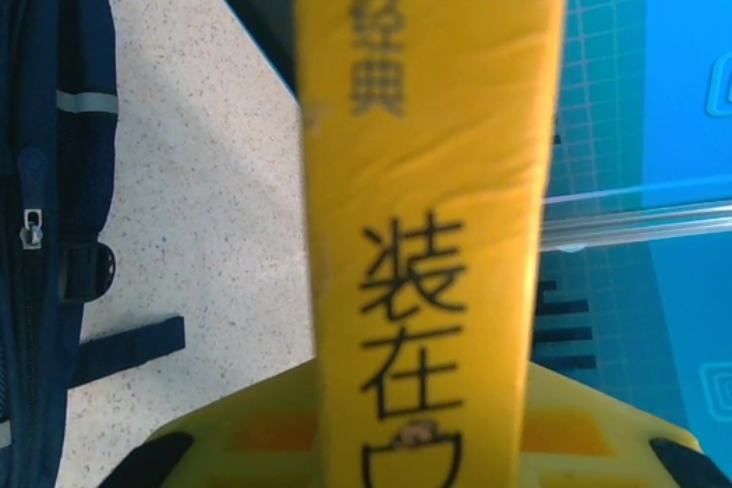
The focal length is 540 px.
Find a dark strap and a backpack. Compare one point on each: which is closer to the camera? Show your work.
Dark strap: pixel (122, 352), depth ≈ 35.5 cm
Backpack: pixel (41, 74), depth ≈ 27.4 cm
Depths: 27.4 < 35.5
Answer: backpack
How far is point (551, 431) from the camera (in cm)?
6.9
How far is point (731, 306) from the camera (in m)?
0.775
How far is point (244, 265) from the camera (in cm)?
50.7
